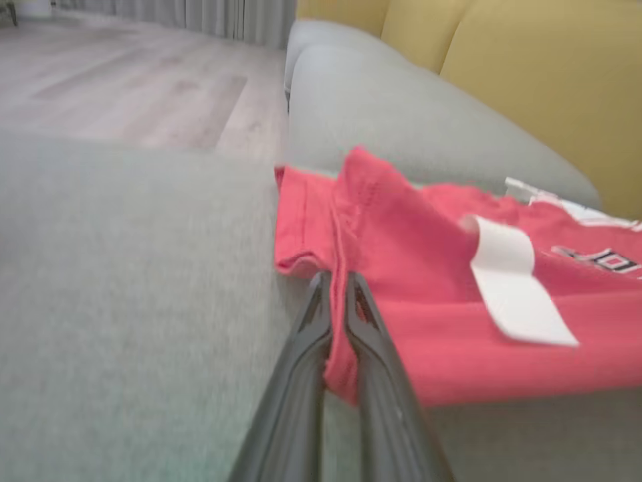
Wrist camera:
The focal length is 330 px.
- Camera distance of the yellow backrest at [578, 88]? (in cm)
= 72.6
- Could you check if the surface at [368, 96] is closer to the camera than 40 centimetres? Yes or no?
= No.
- Please identify which of the surface at [68, 77] and the surface at [180, 448] is nearest the camera.
= surface at [180, 448]
- Estimate the real-world distance between the surface at [610, 433] and the yellow backrest at [578, 88]. (in cm)
= 87.6
- Under 200 centimetres from the camera, the surface at [459, 30]? Yes or no?
= Yes.
- Is the surface at [67, 246] farther from the camera than the surface at [554, 456], or is it the other way around?
= surface at [67, 246]
- Tell me the distance from the camera to the surface at [610, 433]. (in cm)
= 13.2
